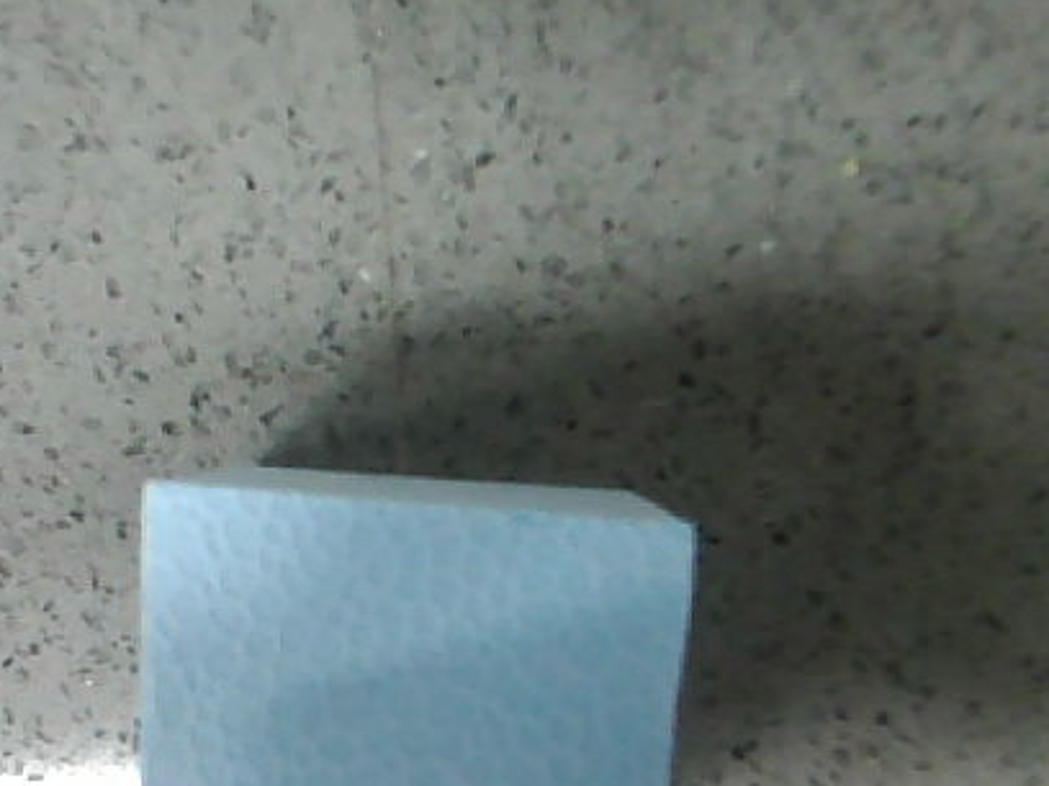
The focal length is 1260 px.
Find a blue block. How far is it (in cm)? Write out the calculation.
Pixel: (415, 679)
Endpoints: (142, 740), (668, 784)
Apparent span = √((668 - 142)² + (784 - 740)²) = 528 px
Physical span ≈ 5.9 cm
Depth = focal length × physical span / apparent span = 1260 × 5.9 / 528 = 14.1 cm
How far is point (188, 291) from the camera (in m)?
0.20
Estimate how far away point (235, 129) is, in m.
0.19
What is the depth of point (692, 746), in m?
0.20
